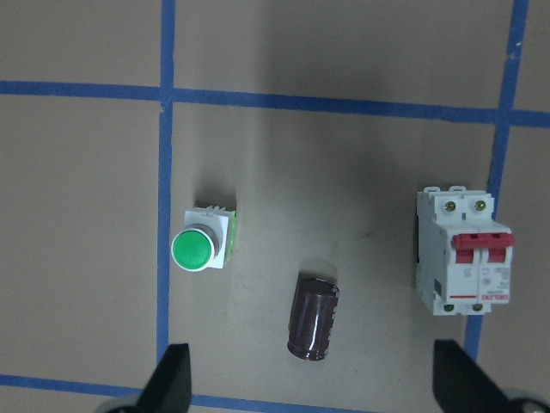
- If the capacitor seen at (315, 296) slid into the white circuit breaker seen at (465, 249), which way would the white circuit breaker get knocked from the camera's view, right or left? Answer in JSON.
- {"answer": "right"}
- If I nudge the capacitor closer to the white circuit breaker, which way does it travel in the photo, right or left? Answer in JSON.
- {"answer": "right"}
